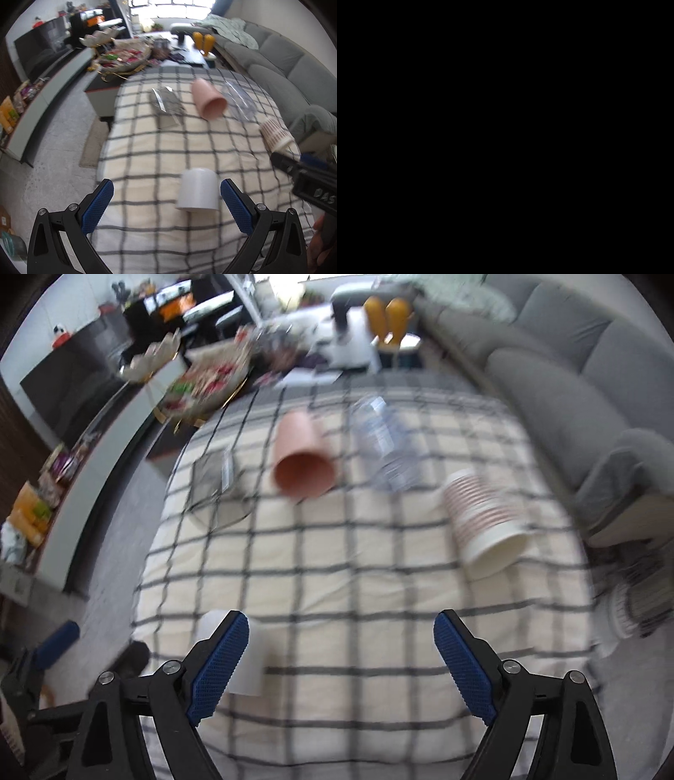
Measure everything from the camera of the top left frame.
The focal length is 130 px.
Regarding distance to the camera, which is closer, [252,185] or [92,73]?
[252,185]

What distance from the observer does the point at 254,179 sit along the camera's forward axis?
232mm

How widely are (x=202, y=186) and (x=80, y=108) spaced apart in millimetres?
1379

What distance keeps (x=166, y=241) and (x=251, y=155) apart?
26.2 cm

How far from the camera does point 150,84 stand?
0.396m

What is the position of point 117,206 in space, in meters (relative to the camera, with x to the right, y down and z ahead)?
(-0.092, 0.118, 0.209)

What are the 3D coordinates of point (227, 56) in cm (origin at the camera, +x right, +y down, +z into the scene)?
(79.9, -113.7, 128.6)

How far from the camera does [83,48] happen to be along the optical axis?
1.312 meters

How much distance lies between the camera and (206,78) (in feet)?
1.380

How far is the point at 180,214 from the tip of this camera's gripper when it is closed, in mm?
120

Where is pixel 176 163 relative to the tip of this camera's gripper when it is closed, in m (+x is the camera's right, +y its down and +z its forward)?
(0.019, 0.005, 0.127)

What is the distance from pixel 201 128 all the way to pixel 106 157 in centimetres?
22.9

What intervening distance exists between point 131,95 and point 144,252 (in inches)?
15.57

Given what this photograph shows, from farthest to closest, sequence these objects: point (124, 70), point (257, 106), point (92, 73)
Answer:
point (92, 73) > point (124, 70) > point (257, 106)

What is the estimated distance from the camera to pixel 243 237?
0.557 feet

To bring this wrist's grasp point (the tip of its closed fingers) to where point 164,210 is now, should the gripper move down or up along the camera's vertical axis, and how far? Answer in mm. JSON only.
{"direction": "down", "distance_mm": 86}

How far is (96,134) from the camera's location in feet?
2.963

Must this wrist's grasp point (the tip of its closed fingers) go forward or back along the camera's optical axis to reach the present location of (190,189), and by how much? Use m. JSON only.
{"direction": "forward", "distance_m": 0.044}

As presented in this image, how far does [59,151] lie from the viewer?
32.44 inches

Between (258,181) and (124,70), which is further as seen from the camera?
(124,70)

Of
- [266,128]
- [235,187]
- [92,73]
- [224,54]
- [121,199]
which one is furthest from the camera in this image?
[92,73]

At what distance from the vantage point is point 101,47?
1.561 metres

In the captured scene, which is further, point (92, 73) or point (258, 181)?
point (92, 73)

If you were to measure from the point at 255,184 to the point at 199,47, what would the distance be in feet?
4.523

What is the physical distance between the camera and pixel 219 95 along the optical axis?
0.872ft

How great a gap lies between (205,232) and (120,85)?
0.643m

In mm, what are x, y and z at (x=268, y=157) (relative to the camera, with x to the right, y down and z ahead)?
(261, 38, 258)
